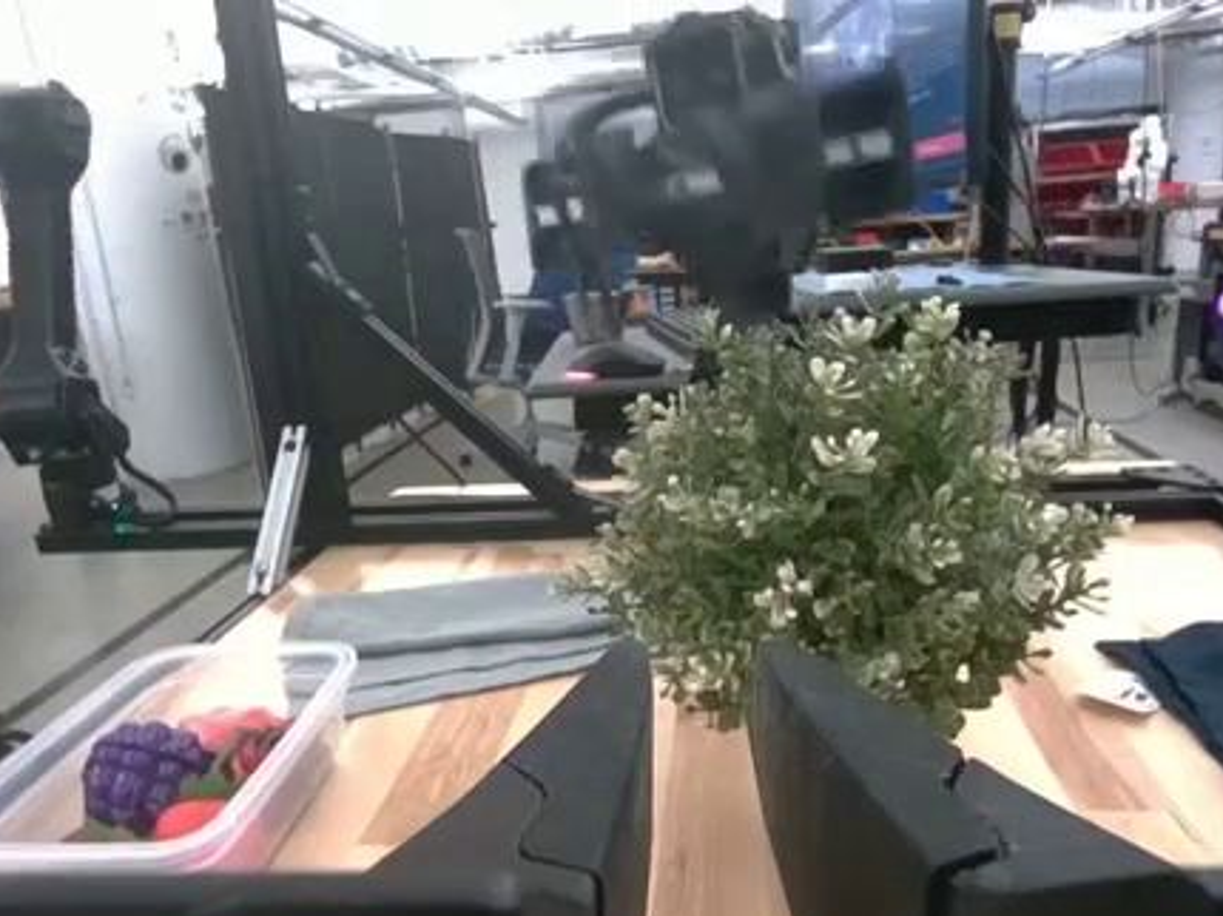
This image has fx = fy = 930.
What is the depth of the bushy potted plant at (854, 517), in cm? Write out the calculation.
True span ≈ 15.4 cm
Edges: (667, 692), (1008, 375)
Span in pixels = sqrt((1008 - 667)^2 + (692 - 375)^2) = 466 px
Depth = focal length * true span / span in pixels = 930 * 15.4 / 466 = 30.7 cm
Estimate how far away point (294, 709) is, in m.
0.48
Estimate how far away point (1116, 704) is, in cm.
46.6
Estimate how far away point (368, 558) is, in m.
0.77
